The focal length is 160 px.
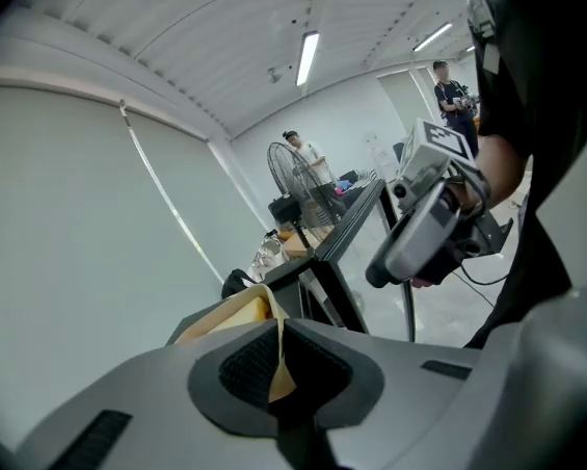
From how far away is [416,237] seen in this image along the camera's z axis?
3.89 inches

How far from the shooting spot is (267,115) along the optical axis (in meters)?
2.86

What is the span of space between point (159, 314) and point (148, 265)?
24.5 cm

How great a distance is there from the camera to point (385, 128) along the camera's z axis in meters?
3.01

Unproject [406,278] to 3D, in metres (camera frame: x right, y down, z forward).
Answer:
(0.084, 0.031, 0.101)

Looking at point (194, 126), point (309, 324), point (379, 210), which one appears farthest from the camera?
point (194, 126)

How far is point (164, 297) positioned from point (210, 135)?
2667mm

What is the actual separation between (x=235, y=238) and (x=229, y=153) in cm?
175.4

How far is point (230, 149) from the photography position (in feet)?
9.04

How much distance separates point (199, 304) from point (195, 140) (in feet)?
7.21

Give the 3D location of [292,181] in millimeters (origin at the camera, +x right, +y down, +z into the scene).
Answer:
(-4, -339, 963)

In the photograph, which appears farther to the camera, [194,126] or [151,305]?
[194,126]

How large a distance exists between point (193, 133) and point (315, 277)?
2504 mm

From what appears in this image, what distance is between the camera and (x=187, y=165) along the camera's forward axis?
1348 mm

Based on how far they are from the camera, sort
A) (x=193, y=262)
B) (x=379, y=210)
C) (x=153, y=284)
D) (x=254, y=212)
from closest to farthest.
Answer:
(x=379, y=210)
(x=153, y=284)
(x=193, y=262)
(x=254, y=212)

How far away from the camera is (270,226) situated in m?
3.04

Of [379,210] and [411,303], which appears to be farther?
[411,303]

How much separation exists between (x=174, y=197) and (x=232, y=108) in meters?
2.34

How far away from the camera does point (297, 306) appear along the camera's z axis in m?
0.19

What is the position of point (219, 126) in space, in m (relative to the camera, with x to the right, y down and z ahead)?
(-1.377, -2.124, 2.491)

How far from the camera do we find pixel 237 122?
282.7 centimetres

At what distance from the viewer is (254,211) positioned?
2.85 metres
